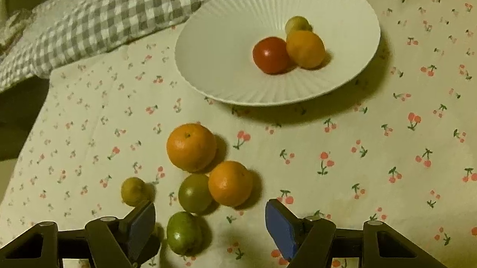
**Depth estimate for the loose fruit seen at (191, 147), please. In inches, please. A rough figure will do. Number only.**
9

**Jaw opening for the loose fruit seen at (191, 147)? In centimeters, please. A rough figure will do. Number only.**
4

